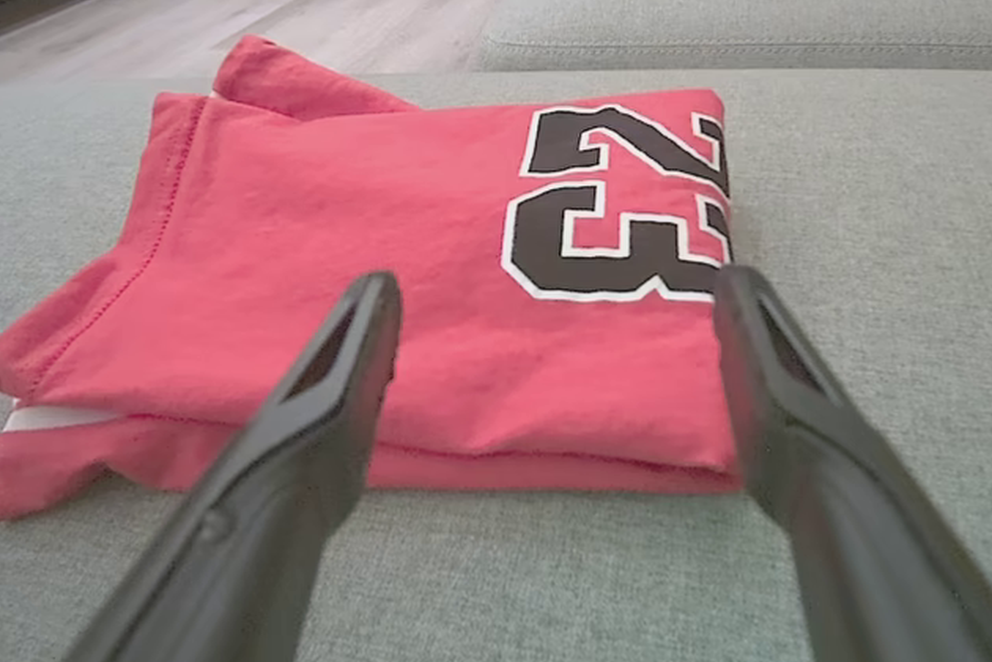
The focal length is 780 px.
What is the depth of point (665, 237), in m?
0.223
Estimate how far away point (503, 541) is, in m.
0.189
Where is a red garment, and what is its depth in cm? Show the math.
Position in the image: (317, 182)
Edge pixels: (69, 281), (726, 256)
Apparent span = sqrt((726 - 69)^2 + (281 - 256)^2) = 657 px
Actual span ≈ 20.0 cm
Depth = focal length * actual span / apparent span = 780 * 20.0 / 657 = 23.7 cm
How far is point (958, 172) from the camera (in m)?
0.303
